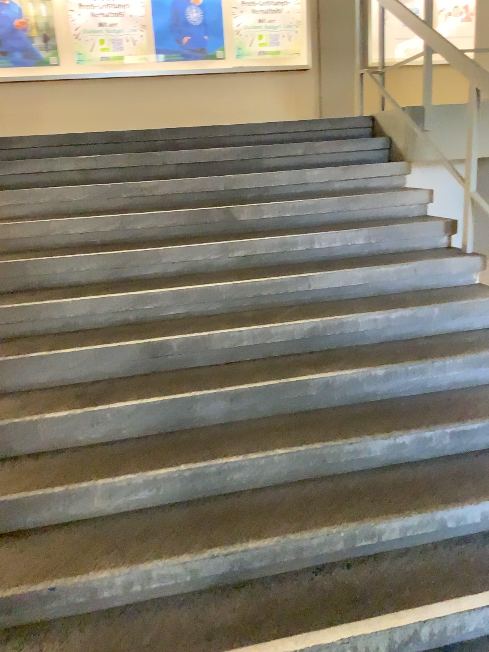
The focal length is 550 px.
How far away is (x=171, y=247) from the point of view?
10.0ft

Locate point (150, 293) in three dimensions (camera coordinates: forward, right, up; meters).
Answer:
(2.76, -0.47, 0.16)

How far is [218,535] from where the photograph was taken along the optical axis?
1903 millimetres

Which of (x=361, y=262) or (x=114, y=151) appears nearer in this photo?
(x=361, y=262)

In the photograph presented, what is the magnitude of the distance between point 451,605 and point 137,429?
1280mm

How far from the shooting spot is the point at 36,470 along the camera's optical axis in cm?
209

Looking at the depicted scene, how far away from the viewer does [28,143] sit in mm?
3675

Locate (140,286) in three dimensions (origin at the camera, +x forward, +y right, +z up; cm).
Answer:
(281, -53, 20)

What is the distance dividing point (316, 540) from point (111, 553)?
2.27 feet

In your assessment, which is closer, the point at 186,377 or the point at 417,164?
the point at 186,377

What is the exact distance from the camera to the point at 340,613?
1.76m

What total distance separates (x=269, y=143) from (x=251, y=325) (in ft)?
5.71

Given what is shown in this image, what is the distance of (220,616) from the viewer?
1.78 meters

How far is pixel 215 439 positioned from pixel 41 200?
74.1 inches

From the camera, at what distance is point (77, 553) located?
1850 millimetres

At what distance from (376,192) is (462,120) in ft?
2.95

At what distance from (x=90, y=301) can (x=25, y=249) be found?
0.61 metres

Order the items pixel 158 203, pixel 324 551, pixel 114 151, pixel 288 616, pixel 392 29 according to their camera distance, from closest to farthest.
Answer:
pixel 288 616 → pixel 324 551 → pixel 158 203 → pixel 114 151 → pixel 392 29

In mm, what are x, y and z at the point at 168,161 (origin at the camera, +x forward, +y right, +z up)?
(3638, -500, 1085)

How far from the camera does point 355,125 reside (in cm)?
409

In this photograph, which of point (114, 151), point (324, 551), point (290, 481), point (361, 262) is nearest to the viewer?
point (324, 551)

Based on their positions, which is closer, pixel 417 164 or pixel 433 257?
pixel 433 257

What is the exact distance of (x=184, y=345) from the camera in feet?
8.30
